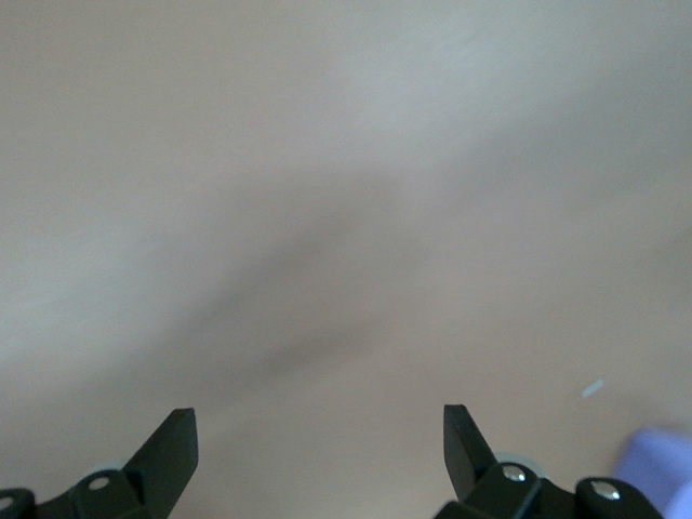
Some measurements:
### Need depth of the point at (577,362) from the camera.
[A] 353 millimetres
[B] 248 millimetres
[A]

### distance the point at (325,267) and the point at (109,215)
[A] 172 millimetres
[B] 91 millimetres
[A]

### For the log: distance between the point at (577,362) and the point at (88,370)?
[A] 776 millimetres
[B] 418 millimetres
[B]

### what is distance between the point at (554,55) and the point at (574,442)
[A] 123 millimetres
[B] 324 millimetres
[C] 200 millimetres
[B]

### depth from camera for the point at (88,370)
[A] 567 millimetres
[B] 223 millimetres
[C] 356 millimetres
[C]

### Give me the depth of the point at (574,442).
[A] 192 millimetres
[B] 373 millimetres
[B]

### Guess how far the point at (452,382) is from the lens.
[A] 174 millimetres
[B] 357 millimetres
[B]

